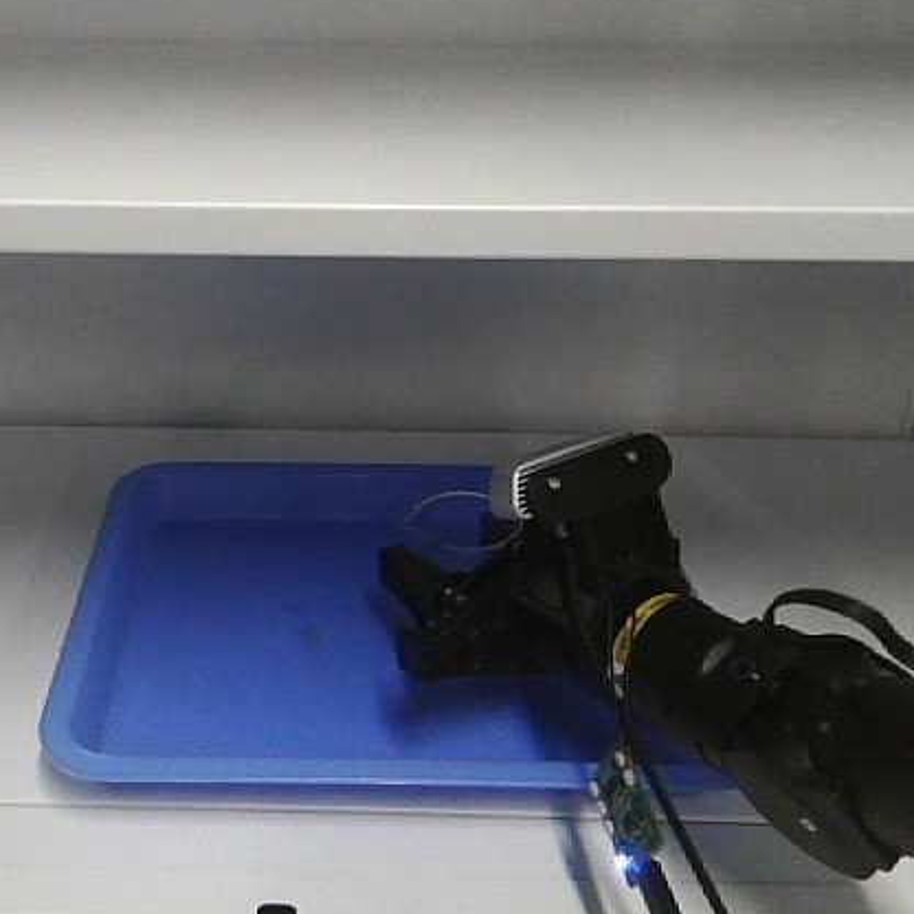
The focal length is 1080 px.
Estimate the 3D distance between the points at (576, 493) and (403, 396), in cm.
36.3
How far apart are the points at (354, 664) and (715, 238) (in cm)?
30.1
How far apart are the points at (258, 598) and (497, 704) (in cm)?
15.1
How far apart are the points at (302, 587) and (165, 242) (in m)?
0.306
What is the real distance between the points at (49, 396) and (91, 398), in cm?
3.1
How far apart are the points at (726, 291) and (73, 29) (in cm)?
48.5
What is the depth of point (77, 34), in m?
0.703
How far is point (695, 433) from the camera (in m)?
0.814
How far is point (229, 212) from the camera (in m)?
0.376
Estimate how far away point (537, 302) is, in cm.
77.3
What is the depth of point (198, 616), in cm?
60.9
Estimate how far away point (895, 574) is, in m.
0.654
